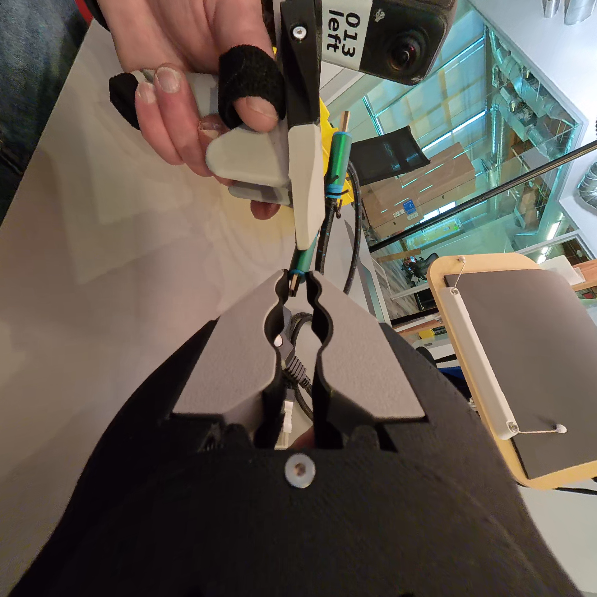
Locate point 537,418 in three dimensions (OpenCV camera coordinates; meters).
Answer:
(0.325, 0.163, 0.340)

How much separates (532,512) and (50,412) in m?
4.96

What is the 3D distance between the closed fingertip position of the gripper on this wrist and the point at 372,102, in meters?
6.26

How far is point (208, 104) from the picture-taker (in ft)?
0.49

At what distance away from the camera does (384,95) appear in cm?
481.5

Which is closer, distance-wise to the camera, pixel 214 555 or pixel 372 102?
pixel 214 555

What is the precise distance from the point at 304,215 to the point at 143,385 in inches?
3.82

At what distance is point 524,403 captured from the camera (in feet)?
1.13

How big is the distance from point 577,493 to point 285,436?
15.966 ft

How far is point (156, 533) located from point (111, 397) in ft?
0.42

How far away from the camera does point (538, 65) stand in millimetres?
2698

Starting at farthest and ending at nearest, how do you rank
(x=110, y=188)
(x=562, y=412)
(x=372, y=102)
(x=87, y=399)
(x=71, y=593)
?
(x=372, y=102)
(x=562, y=412)
(x=110, y=188)
(x=87, y=399)
(x=71, y=593)

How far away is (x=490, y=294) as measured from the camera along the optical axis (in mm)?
412

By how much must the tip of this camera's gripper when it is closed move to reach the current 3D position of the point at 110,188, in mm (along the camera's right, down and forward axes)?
(-137, -65, 29)

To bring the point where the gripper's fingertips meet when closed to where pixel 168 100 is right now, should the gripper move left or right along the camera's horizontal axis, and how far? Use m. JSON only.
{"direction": "left", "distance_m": 0.072}

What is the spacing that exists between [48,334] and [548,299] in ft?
2.10

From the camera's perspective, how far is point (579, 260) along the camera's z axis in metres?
3.83

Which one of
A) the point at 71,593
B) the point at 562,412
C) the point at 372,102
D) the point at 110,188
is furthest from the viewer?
the point at 372,102

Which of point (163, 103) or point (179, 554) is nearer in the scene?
point (179, 554)

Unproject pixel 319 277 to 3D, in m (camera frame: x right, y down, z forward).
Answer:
(0.010, -0.010, 0.122)

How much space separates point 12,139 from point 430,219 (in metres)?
2.07

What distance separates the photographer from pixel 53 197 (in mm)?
151

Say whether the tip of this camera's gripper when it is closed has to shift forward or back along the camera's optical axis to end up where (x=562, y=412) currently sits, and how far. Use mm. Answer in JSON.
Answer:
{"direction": "forward", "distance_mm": 198}

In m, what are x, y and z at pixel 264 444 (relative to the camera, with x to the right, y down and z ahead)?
(-0.028, 0.120, 0.206)

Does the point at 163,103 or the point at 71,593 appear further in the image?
the point at 163,103

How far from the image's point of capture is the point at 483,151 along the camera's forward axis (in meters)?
4.91

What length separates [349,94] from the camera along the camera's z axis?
450.9 centimetres
